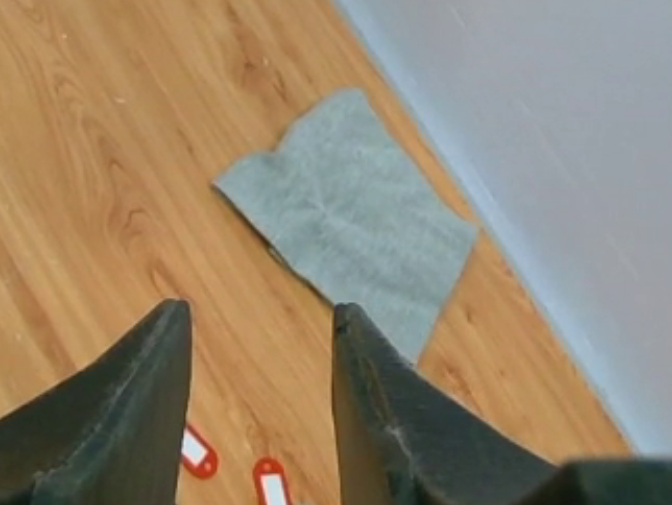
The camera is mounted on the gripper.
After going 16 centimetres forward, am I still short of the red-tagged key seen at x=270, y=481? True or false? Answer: false
